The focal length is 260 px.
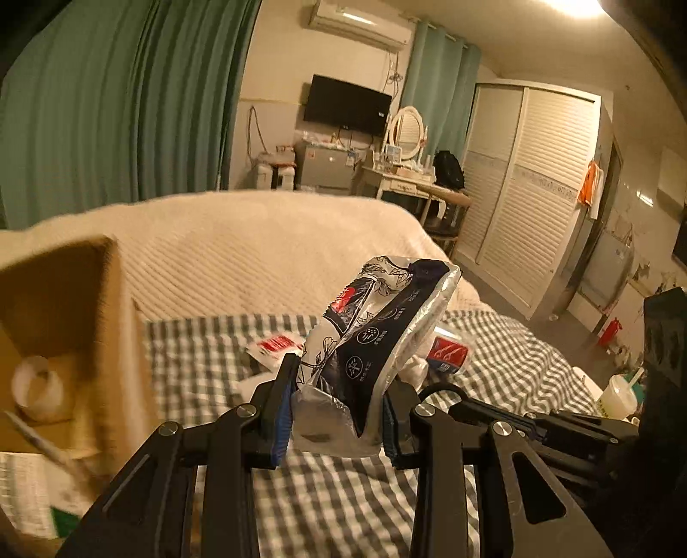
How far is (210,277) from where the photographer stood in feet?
1.188

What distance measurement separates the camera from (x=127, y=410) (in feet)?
0.381

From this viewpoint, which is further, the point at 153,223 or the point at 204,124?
the point at 204,124

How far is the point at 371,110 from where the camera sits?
185.9 centimetres

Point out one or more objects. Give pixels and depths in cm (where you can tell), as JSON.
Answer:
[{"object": "open cardboard box", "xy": [64, 300]}, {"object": "red-and-white sachet", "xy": [275, 346], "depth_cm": 29.2}, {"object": "checked cloth", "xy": [343, 493], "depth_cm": 19.8}, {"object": "tape roll", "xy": [36, 386]}]

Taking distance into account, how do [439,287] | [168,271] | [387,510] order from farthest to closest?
[168,271] > [387,510] > [439,287]

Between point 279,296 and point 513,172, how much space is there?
7.901ft

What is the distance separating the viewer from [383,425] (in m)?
0.081

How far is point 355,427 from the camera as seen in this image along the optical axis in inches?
3.54

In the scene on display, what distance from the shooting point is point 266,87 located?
5.139 ft

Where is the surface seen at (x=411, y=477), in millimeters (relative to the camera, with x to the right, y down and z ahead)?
(78, 185, 212)

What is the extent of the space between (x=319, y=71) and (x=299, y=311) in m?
2.187

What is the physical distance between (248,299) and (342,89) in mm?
2138

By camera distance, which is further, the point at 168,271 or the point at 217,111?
the point at 217,111

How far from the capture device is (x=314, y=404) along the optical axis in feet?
0.305

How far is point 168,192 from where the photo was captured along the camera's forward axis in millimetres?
1806

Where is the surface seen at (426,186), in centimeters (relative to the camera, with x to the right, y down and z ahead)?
(62.4, -72.4, 160.3)

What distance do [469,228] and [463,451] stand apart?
273.9cm
